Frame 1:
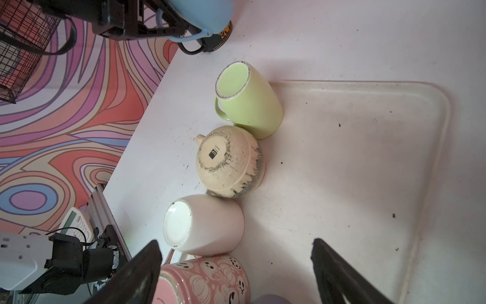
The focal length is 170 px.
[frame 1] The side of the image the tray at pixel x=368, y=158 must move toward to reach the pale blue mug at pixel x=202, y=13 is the left.
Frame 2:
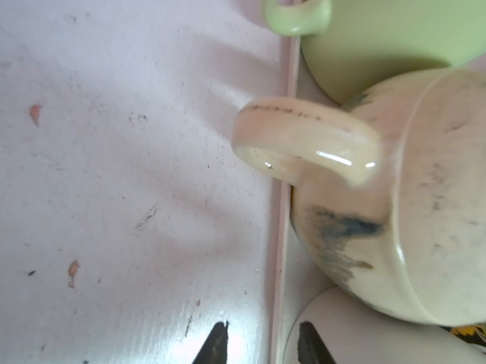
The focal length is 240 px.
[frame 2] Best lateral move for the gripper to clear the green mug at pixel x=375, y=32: left.
